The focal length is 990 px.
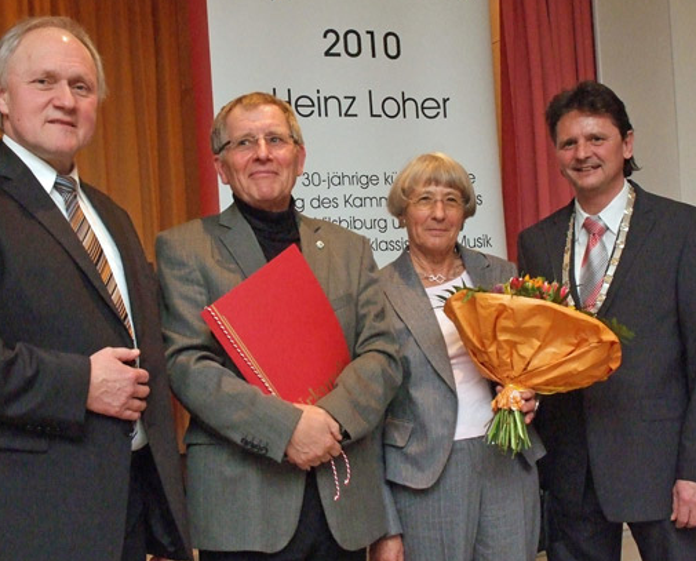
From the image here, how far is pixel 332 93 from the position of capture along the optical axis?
3.75 meters

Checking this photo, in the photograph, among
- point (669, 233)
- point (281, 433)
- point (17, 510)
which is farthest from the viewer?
point (669, 233)

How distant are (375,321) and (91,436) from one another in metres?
0.80

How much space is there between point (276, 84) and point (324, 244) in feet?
4.71

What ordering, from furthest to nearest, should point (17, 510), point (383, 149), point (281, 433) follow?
point (383, 149) → point (281, 433) → point (17, 510)

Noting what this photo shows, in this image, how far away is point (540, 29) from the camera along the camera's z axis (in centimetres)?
442

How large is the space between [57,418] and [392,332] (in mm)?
921

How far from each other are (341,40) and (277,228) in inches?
65.2

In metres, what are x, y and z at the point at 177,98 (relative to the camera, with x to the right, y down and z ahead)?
(-1.27, -1.35, 7.28)

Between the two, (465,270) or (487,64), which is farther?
(487,64)

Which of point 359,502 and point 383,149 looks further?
point 383,149

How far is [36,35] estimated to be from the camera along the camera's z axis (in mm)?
1906

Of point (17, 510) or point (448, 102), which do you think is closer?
point (17, 510)

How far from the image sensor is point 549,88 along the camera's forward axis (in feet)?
14.5

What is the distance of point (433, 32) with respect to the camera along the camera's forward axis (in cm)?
399

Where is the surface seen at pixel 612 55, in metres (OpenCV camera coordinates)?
(1.19, -1.01, 4.48)

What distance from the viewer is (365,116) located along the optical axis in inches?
150

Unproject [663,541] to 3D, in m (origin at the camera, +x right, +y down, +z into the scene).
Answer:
(0.80, 0.66, 2.56)

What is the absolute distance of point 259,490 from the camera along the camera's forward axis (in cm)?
211

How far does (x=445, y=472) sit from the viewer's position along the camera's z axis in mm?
2458

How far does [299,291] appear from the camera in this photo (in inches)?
86.9

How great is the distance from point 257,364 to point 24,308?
1.85ft

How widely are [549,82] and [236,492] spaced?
2897 millimetres
